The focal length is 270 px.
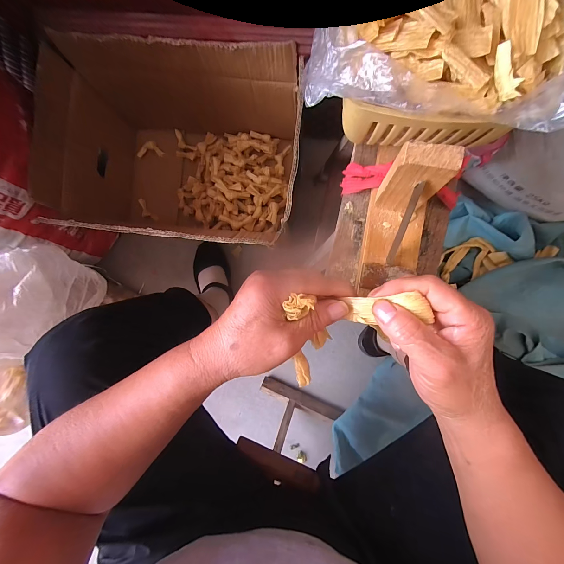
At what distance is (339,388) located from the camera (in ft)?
2.19

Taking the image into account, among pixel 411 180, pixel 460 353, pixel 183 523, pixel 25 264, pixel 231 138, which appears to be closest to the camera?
pixel 460 353

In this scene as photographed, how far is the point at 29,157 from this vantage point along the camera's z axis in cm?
44.4

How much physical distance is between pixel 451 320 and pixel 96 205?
0.69 metres

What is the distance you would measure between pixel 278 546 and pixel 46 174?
0.64m

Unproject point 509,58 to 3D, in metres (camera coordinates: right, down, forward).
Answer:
(0.172, -0.170, 0.204)

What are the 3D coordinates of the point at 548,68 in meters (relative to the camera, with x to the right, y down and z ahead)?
(0.220, -0.176, 0.223)

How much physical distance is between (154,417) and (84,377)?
114mm

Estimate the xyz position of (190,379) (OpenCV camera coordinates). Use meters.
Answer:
(-0.068, 0.072, 0.201)

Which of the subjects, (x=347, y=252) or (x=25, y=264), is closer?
(x=347, y=252)

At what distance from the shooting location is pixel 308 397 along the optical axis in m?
0.66

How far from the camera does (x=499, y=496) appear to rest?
19.9 centimetres

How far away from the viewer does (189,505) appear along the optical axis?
32.6 cm

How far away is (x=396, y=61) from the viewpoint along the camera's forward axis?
0.769 feet

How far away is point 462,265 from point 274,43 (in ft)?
1.89

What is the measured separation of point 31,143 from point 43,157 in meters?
0.03

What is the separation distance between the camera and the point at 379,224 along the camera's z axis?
0.30m

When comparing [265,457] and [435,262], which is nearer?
[435,262]

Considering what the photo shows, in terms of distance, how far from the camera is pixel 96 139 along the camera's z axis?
56.8 centimetres

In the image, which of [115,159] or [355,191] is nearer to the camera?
[355,191]

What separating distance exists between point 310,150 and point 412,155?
49.5 centimetres

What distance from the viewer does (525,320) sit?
1.812 feet

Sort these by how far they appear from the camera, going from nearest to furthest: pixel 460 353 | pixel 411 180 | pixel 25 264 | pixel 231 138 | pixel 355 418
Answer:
1. pixel 460 353
2. pixel 411 180
3. pixel 25 264
4. pixel 355 418
5. pixel 231 138
